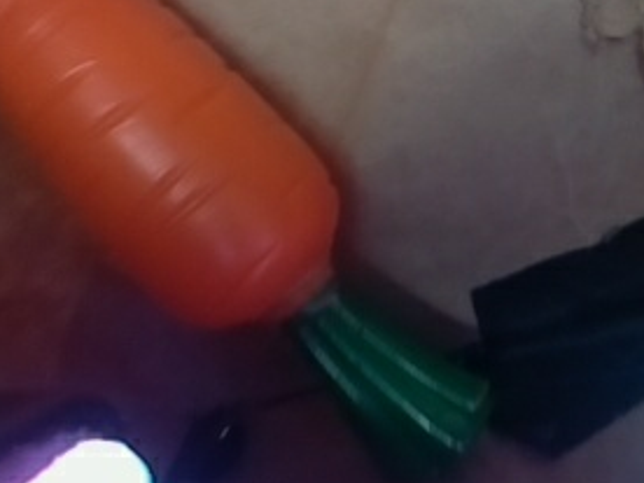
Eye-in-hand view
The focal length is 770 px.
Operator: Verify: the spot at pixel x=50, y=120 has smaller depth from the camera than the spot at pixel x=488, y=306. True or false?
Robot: true
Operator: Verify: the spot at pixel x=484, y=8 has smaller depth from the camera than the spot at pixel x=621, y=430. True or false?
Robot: true
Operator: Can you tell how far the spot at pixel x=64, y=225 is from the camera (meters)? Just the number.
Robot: 0.122
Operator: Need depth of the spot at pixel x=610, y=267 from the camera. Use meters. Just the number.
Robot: 0.115
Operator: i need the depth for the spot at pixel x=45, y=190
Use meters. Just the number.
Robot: 0.119
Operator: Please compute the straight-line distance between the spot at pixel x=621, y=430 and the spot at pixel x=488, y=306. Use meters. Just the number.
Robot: 0.032
